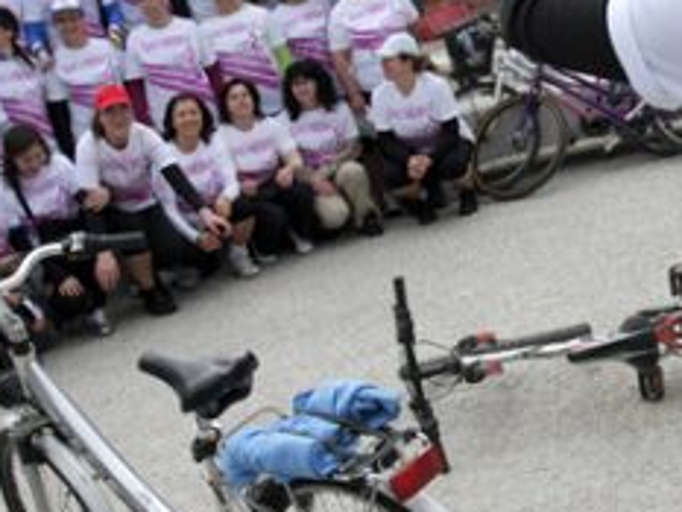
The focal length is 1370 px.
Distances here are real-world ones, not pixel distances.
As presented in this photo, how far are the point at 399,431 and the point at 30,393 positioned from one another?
124 centimetres

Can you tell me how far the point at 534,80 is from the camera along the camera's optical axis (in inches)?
333

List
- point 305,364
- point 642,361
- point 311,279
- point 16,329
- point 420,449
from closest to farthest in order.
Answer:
point 420,449
point 16,329
point 642,361
point 305,364
point 311,279

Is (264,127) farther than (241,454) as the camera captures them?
Yes

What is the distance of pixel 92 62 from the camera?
8936 millimetres

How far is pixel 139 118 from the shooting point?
365 inches

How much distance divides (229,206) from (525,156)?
1878 mm

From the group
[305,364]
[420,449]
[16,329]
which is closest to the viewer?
[420,449]

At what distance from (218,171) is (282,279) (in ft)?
2.58

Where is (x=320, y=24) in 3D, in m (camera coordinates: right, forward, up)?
(-0.13, 9.21, 1.55)

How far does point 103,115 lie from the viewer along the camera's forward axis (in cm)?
805

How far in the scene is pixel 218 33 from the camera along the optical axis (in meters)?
9.05

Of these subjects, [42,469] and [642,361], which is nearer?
[42,469]

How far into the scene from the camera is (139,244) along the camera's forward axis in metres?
3.65

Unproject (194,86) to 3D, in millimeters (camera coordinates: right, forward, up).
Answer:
(-923, 8911, 1085)

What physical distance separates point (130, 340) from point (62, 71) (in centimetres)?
212

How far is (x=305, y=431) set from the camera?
2923 millimetres

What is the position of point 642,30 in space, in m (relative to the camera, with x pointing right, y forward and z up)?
(0.33, 1.47, 0.25)

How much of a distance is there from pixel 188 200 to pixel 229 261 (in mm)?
576

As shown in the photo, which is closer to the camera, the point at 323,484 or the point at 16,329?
the point at 323,484

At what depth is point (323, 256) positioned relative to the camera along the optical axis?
331 inches

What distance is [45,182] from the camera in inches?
321

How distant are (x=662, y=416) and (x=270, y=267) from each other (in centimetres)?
420
